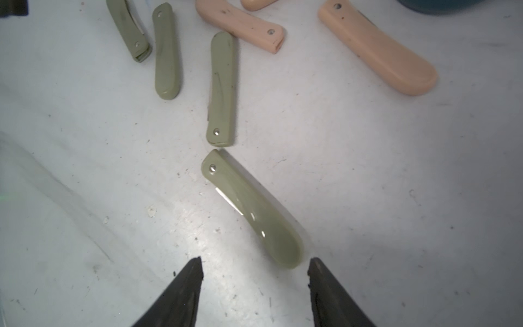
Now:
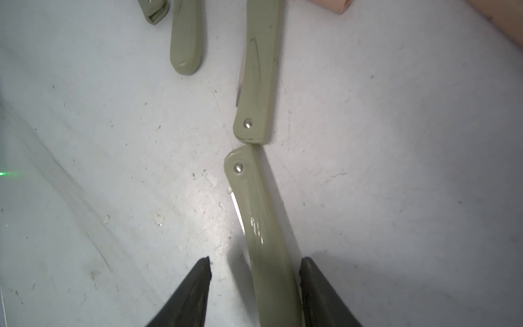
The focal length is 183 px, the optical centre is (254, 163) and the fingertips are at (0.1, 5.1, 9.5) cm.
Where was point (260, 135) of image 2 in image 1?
[225, 139]
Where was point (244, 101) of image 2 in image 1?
[213, 116]
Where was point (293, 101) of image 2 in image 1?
[248, 113]
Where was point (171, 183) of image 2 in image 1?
[161, 183]
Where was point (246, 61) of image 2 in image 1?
[213, 88]
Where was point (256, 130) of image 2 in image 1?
[223, 136]
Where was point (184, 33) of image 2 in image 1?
[165, 69]
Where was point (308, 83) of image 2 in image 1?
[257, 101]
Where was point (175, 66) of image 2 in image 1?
[159, 93]
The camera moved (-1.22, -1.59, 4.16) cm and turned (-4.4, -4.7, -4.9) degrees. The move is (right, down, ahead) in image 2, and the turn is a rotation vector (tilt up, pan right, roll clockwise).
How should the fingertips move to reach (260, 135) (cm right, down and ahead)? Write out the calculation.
Same point in image 1: (225, 139)
Lens distortion: small
Corrected for the turn = (225, 139) rotated by (4.4, 4.7, 4.9) degrees = (243, 123)
Shift in x = 243 - 260 = -17 px
Pixels from centre = 243 - 254 = -11 px
Depth = (focal length * move right - pixels from centre * move ahead) / shift = (183 * (-1.22) - (-11) * 4.16) / (-17) = (-223.26 - (-45.76)) / (-17) = -177.5 / (-17) = 10.4 cm
Right of the camera = (x - centre x) * depth / focal length = (260 - 254) * 10.4 / 183 = 0.3 cm
Down from the camera = (y - centre y) * depth / focal length = (135 - 163) * 10.4 / 183 = -1.6 cm
From the fingertips = (right, down, depth) - fingertips = (0.3, -1.6, 10.4) - (0.1, 5.1, 9.5) = (0.2, -6.7, 0.9) cm
Between the fingers? no
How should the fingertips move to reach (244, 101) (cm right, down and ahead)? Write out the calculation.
Same point in image 1: (213, 116)
Lens distortion: small, but non-square pixels can throw off triangulation
Depth ≈ 10.9 cm
Right of the camera ≈ -0.6 cm
Down from the camera ≈ -3.4 cm
From the fingertips = (right, down, depth) - fingertips = (-0.6, -3.4, 10.9) - (0.1, 5.1, 9.5) = (-0.7, -8.5, 1.4) cm
Between the fingers? no
